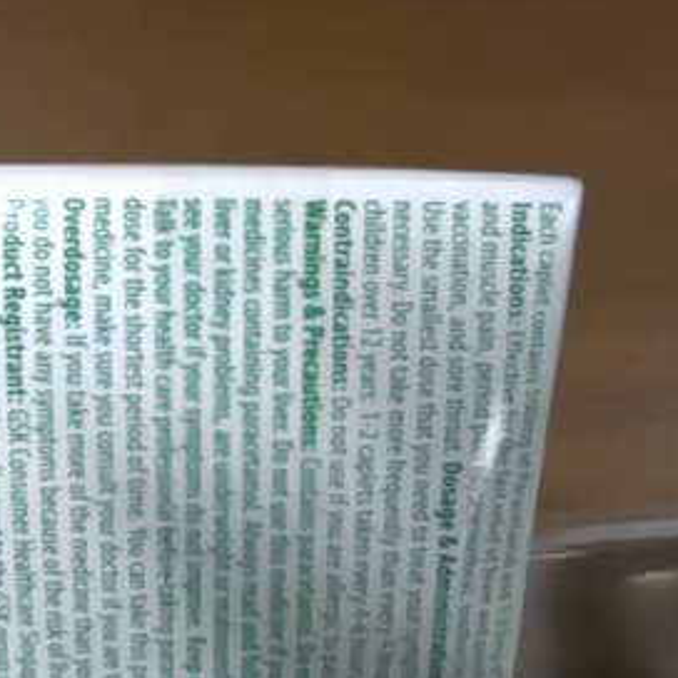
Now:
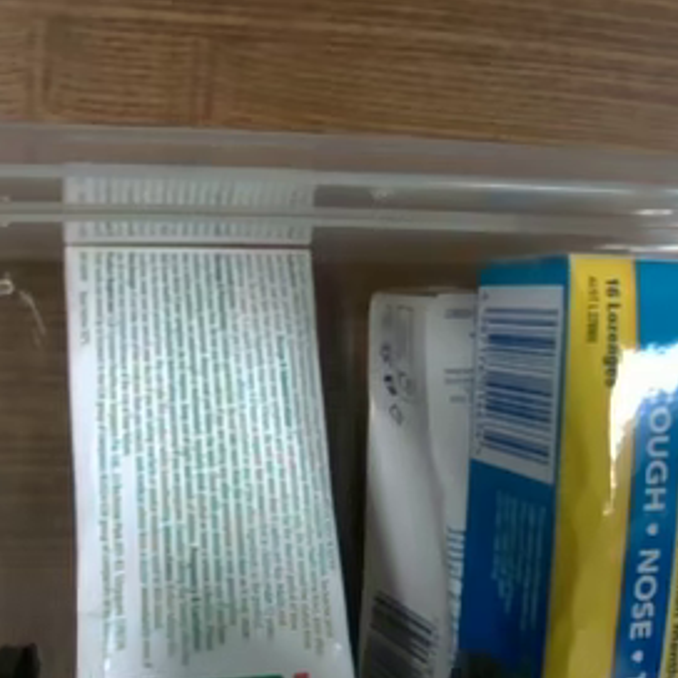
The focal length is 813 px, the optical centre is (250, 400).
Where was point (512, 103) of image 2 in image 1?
out of view
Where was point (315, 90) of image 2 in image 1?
[668, 432]
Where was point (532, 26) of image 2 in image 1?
out of view
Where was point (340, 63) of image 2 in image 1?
out of view
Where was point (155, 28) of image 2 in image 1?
[571, 404]
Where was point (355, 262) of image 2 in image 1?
out of view
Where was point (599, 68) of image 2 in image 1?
out of view
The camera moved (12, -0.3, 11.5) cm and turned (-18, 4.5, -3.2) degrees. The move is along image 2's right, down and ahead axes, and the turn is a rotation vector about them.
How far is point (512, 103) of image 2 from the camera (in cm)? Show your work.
In image 1: out of view, so can't triangulate
Depth by eye ≈ 20.0 cm
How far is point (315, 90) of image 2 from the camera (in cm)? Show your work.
In image 1: (668, 432)
Lens distortion: small
Corrected for the turn = (668, 432) rotated by (18, -4.5, 3.2) degrees = (607, 196)
Parallax in x = 607 - 315 = 292 px
Pixels from centre = 607 - 250 = 357 px
Depth = (focal length · move right - pixels from centre · move ahead) / parallax = (813 · 12 - 357 · 11.5) / 292 = (9756 - 4105.5) / 292 = 5650.5 / 292 = 19.4 cm
